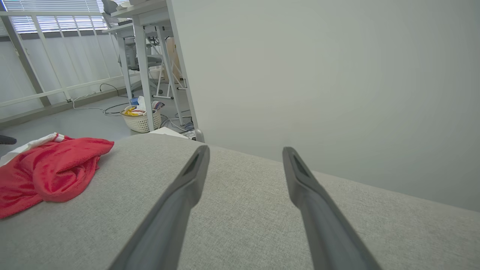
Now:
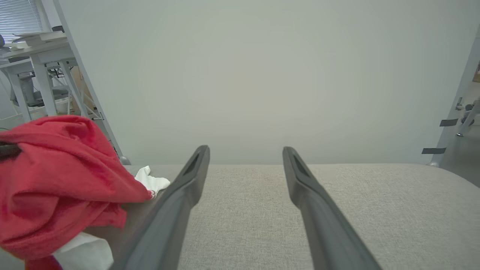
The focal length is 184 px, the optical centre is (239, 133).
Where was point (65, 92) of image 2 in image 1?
[159, 60]
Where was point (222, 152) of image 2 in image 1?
[315, 152]
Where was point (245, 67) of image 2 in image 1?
[400, 29]
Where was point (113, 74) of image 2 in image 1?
[203, 35]
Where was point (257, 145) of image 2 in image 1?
[377, 155]
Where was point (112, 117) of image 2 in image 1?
[195, 86]
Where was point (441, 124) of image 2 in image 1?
out of view
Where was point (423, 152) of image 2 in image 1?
out of view
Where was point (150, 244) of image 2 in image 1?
on the gripper
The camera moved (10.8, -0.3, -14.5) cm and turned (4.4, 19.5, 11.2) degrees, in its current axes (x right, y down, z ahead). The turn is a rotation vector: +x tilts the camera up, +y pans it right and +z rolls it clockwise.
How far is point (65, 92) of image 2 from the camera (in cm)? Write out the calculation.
In image 1: (159, 60)
Lens distortion: too large to triangulate
Depth ≈ 203.8 cm
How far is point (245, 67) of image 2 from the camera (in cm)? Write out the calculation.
In image 1: (400, 29)
Lens distortion: too large to triangulate
Depth ≈ 54.5 cm
